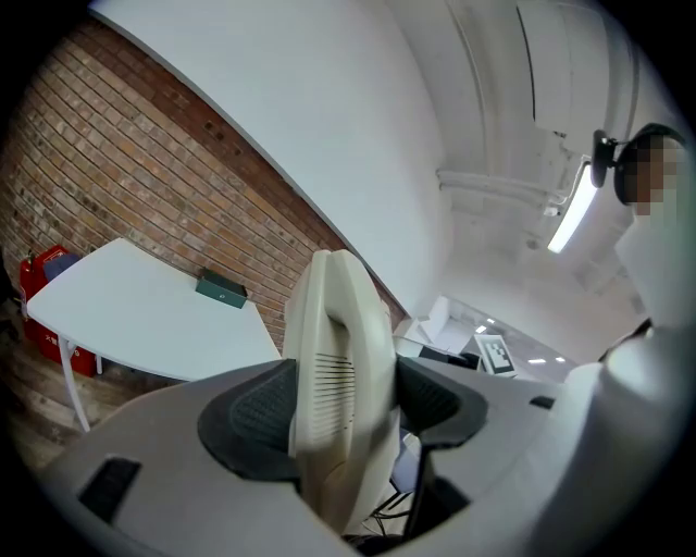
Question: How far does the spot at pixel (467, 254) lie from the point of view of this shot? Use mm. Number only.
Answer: 2839

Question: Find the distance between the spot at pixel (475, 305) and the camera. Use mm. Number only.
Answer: 2463

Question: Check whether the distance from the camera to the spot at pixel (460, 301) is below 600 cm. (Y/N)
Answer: Y.

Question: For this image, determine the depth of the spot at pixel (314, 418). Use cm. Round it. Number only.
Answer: 7

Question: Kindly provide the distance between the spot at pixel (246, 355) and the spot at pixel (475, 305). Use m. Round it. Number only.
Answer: 3.29

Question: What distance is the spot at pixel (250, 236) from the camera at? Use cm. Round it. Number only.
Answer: 80

